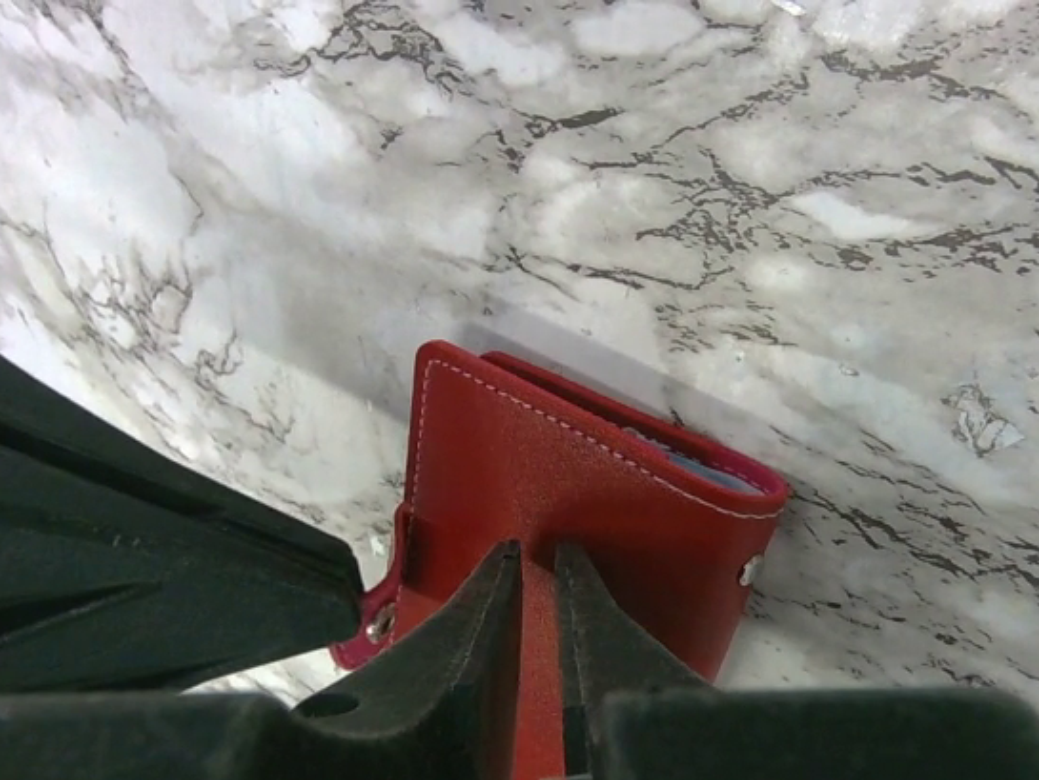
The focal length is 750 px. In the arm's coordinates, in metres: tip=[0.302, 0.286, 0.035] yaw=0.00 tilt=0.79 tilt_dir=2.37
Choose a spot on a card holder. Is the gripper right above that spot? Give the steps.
Card holder: at (527, 456)
Spot straight below the gripper: (549, 554)
Error right in the picture ≈ -0.005 m
Error up in the picture ≈ 0.021 m
Picture right, in the arm's axes = (cos(yaw), sin(yaw)) = (cos(0.00), sin(0.00)) = (1.000, 0.000)
Picture up, in the arm's axes = (-sin(yaw), cos(yaw)) = (0.000, 1.000)
Move = error right × picture right + error up × picture up = -0.005 × (1.000, 0.000) + 0.021 × (0.000, 1.000) = (-0.005, 0.021) m
Goal = tip + move = (0.302, 0.286) + (-0.005, 0.021) = (0.297, 0.307) m
Length of the move = √((-0.005)² + 0.021²) = 0.022 m
Lined up (within 0.02 m)? 0.022 ≥ 0.02, so no
